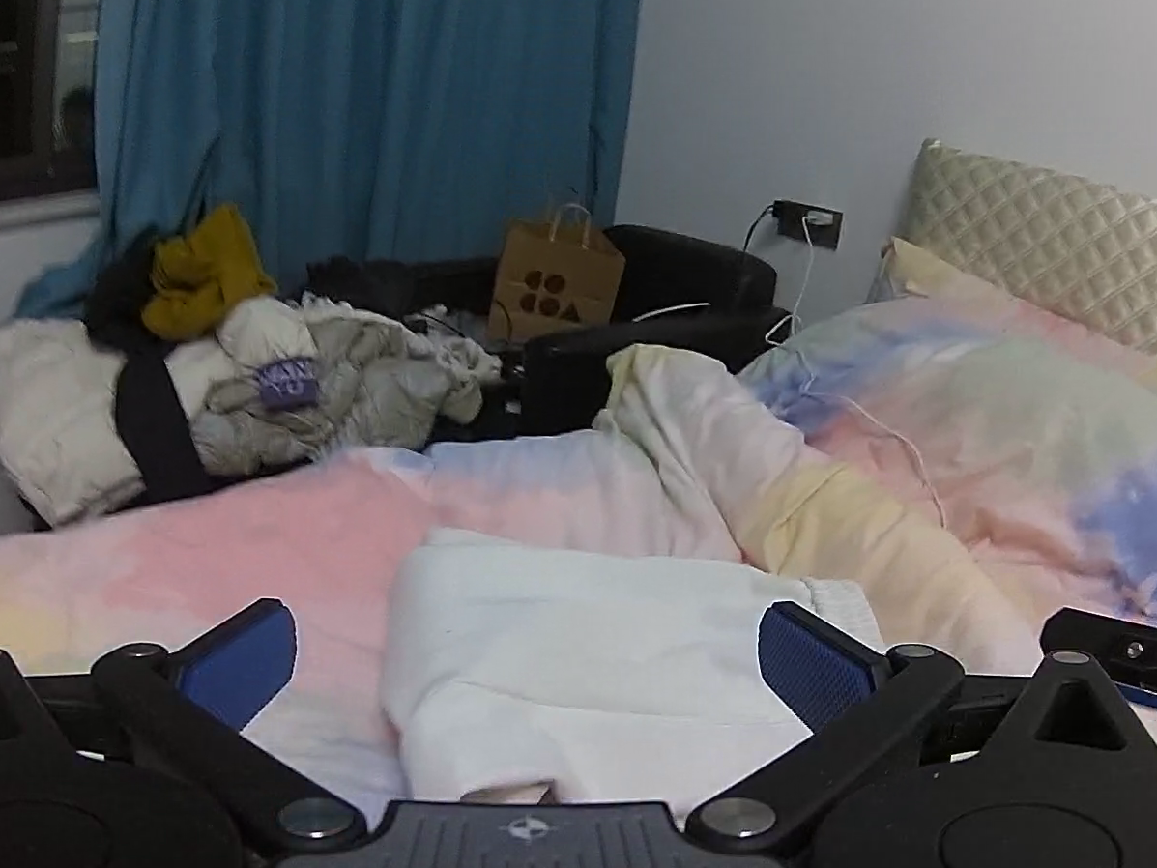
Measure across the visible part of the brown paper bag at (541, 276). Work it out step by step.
Real size: about 33.7 cm
Edges: (494, 286), (624, 260)
Apparent size = sqrt((624 - 494)^2 + (286 - 260)^2) = 133 px
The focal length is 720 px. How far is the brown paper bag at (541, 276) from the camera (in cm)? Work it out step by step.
Depth = focal length * real size / apparent size = 720 * 33.7 / 133 = 182.4 cm
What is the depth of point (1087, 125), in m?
0.98
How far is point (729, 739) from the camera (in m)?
0.42
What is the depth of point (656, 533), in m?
0.70
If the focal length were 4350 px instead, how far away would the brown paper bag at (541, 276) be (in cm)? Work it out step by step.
Depth = focal length * real size / apparent size = 4350 * 33.7 / 133 = 1102.2 cm
